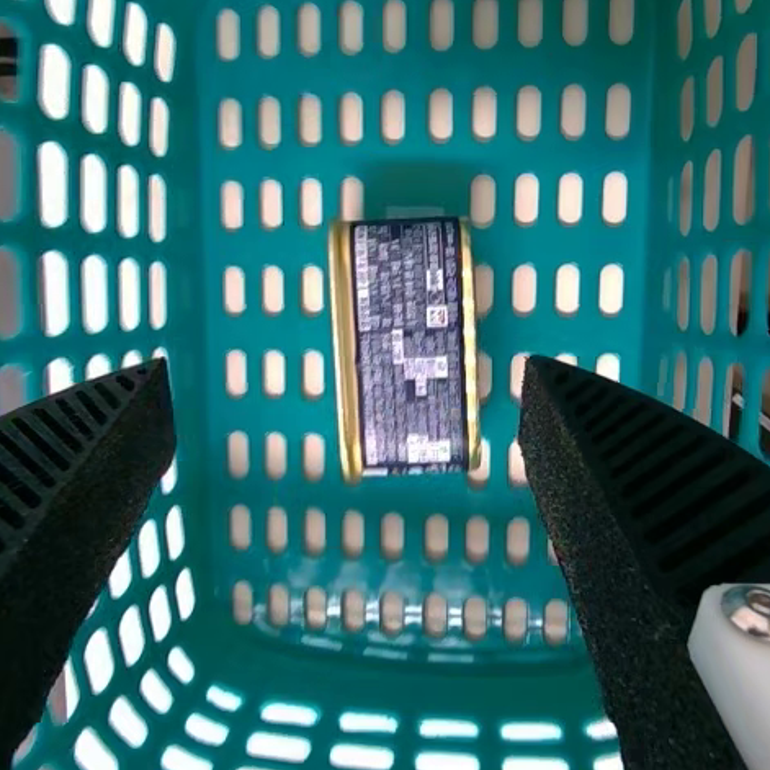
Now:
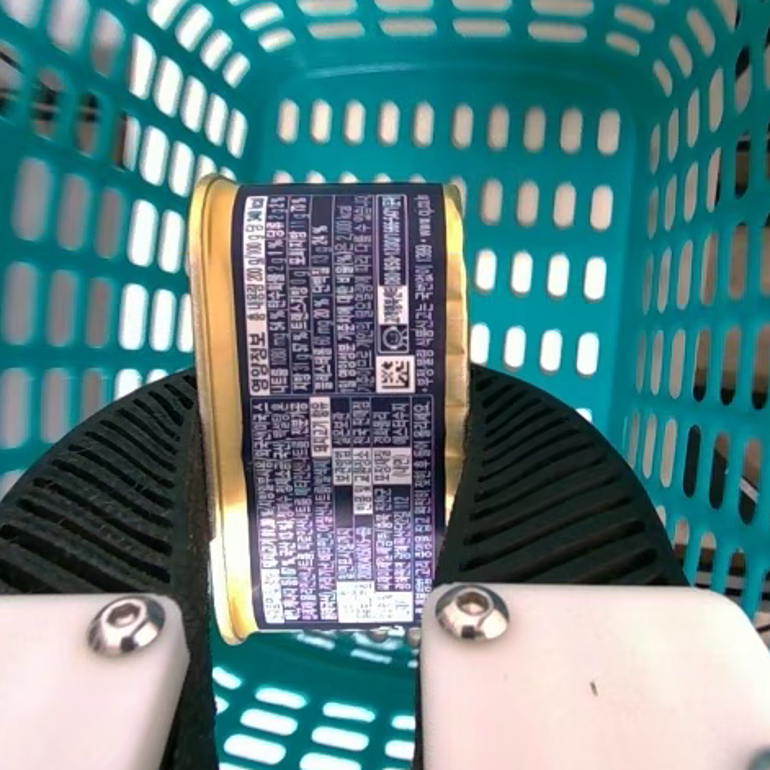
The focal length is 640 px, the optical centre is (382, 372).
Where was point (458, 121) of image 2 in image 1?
[436, 18]
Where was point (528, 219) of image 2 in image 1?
[531, 133]
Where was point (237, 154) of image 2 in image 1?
[168, 77]
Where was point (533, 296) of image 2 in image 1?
[542, 226]
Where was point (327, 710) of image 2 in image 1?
[345, 724]
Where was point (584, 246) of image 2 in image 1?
[599, 159]
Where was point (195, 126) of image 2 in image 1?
[108, 45]
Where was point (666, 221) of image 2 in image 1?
[706, 116]
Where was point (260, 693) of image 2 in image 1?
[267, 713]
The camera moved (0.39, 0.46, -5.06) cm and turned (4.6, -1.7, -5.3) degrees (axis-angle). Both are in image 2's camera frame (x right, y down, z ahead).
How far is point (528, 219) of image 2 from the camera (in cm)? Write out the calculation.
In image 1: (531, 133)
Lens distortion: small
With the camera's turn undone = (531, 133) rotated by (-4.6, 1.7, 5.3) degrees = (566, 204)
Disparity in x = 566 − 528 = 38 px
Pixels from centre = 566 − 382 = 184 px
Depth = (focal length × move right − pixels from centre × move ahead) ÷ disparity = (640 × 0.39 − 184 × (-5.06)) ÷ 38 = (249.6 − (-931.04)) ÷ 38 = 1180.64 ÷ 38 = 31.1 cm
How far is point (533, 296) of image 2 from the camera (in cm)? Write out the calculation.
In image 1: (542, 226)
Lens distortion: small
With the camera's turn undone = (542, 226) rotated by (-4.6, 1.7, 5.3) degrees = (570, 294)
Disparity in x = 570 − 533 = 37 px
Pixels from centre = 570 − 382 = 188 px
Depth = (focal length × move right − pixels from centre × move ahead) ÷ disparity = (640 × 0.39 − 188 × (-5.06)) ÷ 37 = (249.6 − (-951.28)) ÷ 37 = 1200.88 ÷ 37 = 32.5 cm
